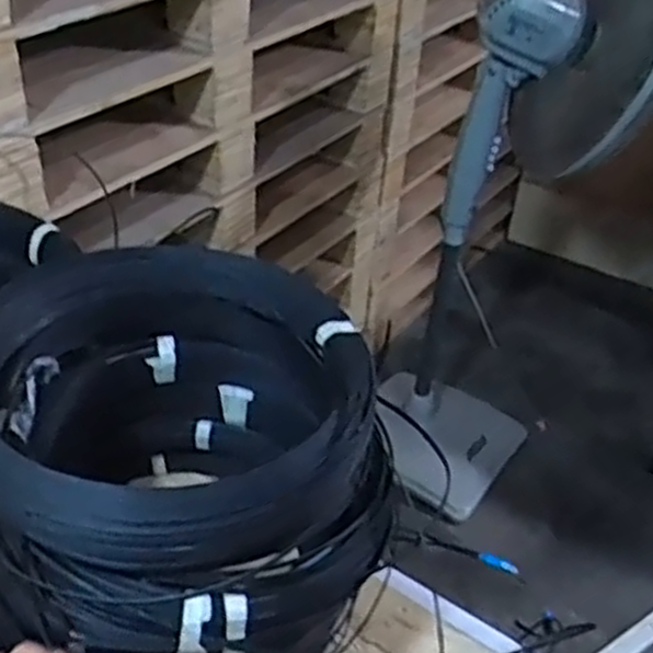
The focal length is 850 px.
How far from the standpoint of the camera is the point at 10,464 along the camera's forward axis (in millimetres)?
541

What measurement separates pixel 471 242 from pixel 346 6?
130.2cm

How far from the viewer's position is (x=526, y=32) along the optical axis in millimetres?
1293

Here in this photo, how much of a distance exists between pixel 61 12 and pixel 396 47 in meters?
0.804

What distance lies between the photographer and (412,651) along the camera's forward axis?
73.0 centimetres

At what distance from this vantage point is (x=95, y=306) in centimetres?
77.0

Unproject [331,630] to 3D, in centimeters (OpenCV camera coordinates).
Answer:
(0.4, 26.8, 73.5)

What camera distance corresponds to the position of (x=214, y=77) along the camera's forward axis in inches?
51.56

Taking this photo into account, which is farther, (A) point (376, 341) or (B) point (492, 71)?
(A) point (376, 341)

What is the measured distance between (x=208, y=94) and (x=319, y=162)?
44.5 centimetres

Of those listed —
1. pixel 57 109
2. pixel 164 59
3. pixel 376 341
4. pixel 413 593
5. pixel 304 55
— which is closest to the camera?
pixel 413 593

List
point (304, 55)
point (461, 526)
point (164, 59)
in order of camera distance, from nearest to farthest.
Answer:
point (164, 59) < point (304, 55) < point (461, 526)

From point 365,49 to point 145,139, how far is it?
544 millimetres

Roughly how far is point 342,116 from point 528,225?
1.133 metres

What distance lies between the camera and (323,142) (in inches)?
67.85

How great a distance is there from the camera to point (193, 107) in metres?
1.350

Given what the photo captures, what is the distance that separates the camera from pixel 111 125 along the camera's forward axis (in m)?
1.294

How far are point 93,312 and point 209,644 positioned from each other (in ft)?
1.116

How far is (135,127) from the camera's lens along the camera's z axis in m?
1.329

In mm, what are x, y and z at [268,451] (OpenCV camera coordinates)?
(-55, 121, 809)

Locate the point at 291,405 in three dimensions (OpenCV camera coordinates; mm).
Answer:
(-32, 73, 774)

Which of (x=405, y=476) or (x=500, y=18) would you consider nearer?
(x=500, y=18)

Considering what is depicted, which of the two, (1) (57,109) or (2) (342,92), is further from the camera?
(2) (342,92)
